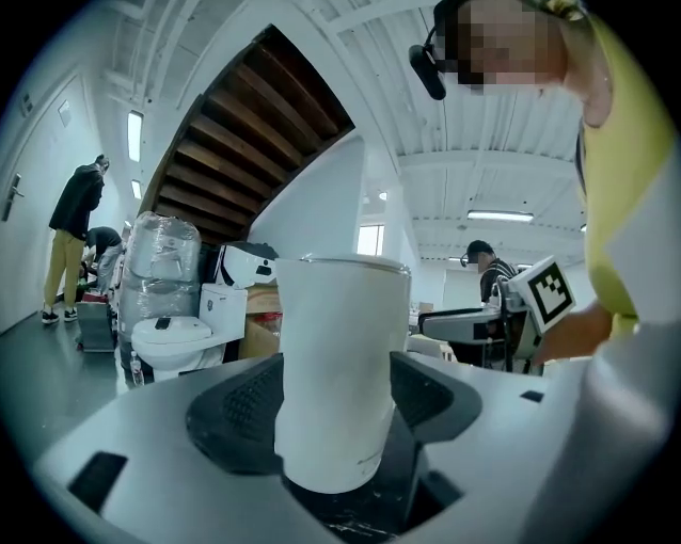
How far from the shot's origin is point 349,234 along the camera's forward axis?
137.5 centimetres

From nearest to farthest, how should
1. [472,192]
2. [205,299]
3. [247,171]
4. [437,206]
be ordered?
[205,299]
[247,171]
[472,192]
[437,206]

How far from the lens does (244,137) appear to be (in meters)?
1.19

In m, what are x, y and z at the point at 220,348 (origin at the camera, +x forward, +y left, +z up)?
(0.825, 0.763, -0.483)

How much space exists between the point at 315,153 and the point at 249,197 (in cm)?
99.8

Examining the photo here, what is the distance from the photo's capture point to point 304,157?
163.3 cm

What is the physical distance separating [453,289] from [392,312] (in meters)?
6.34

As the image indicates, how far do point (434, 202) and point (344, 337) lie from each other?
11.042 feet

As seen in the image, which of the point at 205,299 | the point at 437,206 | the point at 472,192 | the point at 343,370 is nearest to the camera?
the point at 343,370

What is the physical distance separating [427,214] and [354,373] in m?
3.78

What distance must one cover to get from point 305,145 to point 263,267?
138.6 centimetres

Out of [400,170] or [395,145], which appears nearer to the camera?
[395,145]

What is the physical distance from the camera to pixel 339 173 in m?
1.54

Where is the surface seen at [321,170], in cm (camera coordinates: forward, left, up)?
(167.7, 21.4, 117.8)

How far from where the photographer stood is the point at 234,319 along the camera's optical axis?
0.90 m

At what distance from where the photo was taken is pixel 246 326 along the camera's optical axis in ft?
3.27

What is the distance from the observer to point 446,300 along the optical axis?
508.8 cm

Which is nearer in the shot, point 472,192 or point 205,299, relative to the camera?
point 205,299

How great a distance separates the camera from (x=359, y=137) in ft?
4.95

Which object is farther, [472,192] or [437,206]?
[437,206]

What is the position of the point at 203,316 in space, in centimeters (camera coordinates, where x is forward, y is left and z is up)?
(85.8, 91.1, -29.2)

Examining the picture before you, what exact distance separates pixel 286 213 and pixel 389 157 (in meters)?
1.39

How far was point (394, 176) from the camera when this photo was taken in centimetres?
193.2
